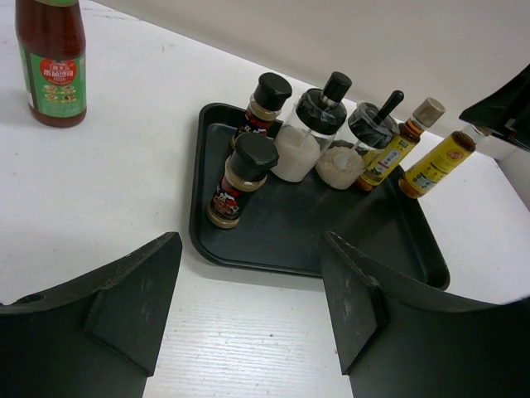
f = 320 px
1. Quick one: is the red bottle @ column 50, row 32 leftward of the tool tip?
yes
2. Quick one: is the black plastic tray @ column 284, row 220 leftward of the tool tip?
no
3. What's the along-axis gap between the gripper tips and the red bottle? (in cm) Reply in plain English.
I'd say 19.6 cm.
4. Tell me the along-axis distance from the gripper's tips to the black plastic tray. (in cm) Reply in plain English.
The black plastic tray is 15.0 cm ahead.
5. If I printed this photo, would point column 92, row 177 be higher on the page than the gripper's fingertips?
Yes.
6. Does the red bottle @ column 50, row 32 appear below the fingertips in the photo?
No.
